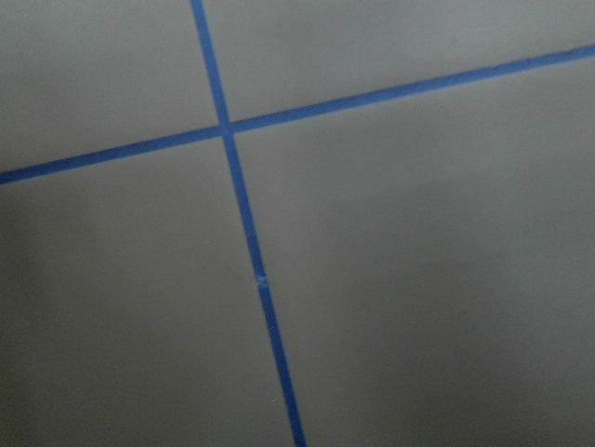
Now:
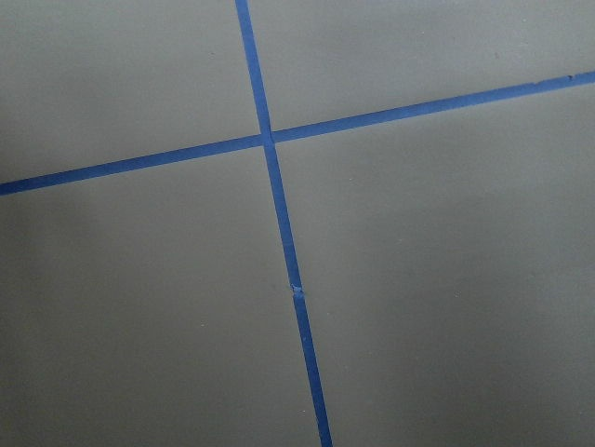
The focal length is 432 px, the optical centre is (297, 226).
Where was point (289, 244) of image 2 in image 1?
[252, 235]
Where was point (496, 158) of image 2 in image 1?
[456, 143]
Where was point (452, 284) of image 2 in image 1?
[415, 270]
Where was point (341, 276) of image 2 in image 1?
[305, 265]
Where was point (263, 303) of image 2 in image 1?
[228, 294]
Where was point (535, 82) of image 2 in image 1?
[493, 65]
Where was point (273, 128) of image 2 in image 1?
[231, 119]
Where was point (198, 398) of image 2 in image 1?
[166, 390]
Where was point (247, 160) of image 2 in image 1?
[207, 152]
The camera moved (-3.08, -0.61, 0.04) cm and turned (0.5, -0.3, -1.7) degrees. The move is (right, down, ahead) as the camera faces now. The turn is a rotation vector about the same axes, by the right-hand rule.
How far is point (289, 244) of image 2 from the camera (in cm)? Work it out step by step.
Match in image 1: (252, 235)
Lens distortion: small
Corrected for the turn = (252, 235) rotated by (-0.5, 0.3, 1.7) degrees = (254, 237)
Disparity in x = 254 - 289 = -35 px
Pixels from centre = 254 - 297 = -43 px
Depth = (focal length · move right - pixels from centre · move ahead) / disparity = (432 · (-3.08) - (-43) · 0.04) / (-35) = (-1330.56 - (-1.72)) / (-35) = -1328.84 / (-35) = 38.0 cm
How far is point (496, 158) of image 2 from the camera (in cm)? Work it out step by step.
Match in image 1: (456, 143)
Lens distortion: small
Corrected for the turn = (456, 143) rotated by (-0.5, 0.3, 1.7) degrees = (461, 152)
Disparity in x = 461 - 496 = -35 px
Pixels from centre = 461 - 297 = 164 px
Depth = (focal length · move right - pixels from centre · move ahead) / disparity = (432 · (-3.08) - 164 · 0.04) / (-35) = (-1330.56 - 6.56) / (-35) = -1337.12 / (-35) = 38.2 cm
